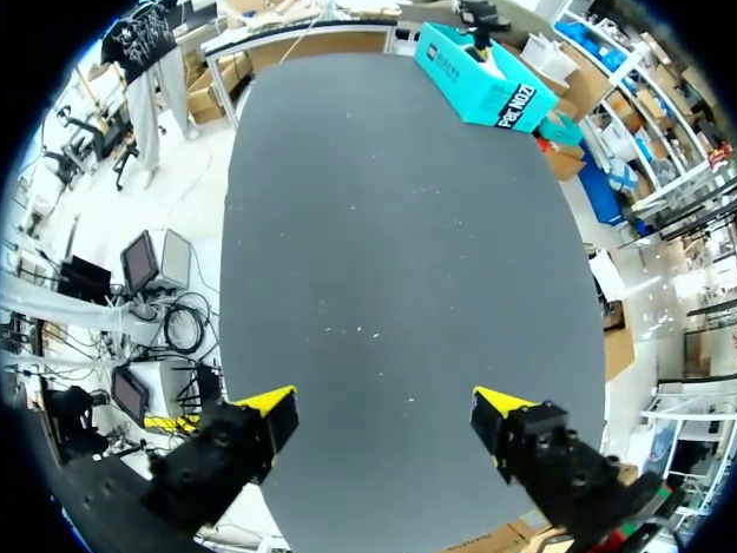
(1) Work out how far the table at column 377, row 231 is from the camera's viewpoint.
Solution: 34.9 cm.
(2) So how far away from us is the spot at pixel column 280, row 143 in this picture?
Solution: 38.7 cm.
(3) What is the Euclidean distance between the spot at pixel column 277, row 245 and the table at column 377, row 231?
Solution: 14.4 cm.
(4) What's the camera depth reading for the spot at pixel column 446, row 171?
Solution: 39.2 cm.
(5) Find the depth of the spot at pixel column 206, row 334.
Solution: 88.9 cm.
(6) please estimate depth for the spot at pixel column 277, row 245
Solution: 33.4 cm.
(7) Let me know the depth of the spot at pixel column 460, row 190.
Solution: 38.4 cm.
